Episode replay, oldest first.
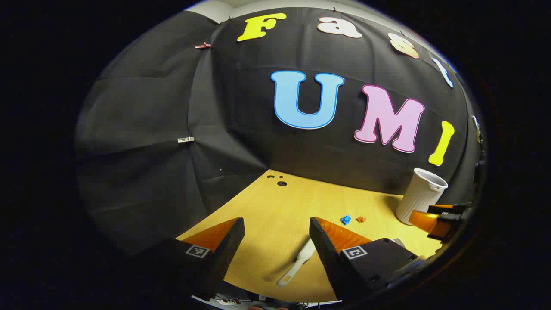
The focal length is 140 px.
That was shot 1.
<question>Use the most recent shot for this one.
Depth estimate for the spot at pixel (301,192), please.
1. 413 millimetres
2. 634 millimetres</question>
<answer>2</answer>
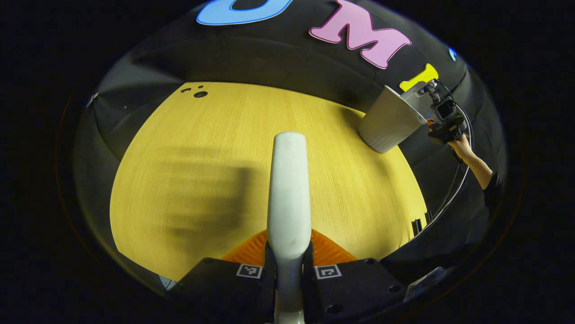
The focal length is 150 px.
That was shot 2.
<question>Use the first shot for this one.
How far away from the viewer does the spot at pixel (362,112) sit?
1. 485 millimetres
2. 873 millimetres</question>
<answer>1</answer>
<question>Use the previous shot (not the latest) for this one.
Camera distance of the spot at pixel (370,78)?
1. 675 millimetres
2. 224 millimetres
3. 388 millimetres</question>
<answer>3</answer>
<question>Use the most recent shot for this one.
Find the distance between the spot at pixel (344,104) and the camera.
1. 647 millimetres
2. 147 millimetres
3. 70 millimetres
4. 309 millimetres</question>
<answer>1</answer>
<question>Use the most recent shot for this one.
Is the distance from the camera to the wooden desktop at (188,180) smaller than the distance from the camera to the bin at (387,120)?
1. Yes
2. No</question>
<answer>1</answer>
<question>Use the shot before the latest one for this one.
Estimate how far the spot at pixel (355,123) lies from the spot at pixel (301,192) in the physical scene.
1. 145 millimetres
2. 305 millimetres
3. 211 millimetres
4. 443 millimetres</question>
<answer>4</answer>
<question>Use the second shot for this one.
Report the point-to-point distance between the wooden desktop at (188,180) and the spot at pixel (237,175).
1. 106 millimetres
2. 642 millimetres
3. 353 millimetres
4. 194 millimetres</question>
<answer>1</answer>
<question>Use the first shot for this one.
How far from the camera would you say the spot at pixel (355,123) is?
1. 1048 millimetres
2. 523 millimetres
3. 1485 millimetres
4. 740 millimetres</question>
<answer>2</answer>
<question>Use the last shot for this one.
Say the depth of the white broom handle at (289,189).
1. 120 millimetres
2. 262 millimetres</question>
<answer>1</answer>
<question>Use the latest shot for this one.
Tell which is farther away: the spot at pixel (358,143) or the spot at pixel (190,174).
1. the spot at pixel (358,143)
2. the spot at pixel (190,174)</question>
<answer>1</answer>
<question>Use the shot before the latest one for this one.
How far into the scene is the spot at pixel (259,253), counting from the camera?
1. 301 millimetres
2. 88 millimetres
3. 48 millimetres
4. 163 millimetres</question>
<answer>1</answer>
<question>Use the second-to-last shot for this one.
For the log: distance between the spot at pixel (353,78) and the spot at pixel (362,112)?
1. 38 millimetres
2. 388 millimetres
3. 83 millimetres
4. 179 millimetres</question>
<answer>4</answer>
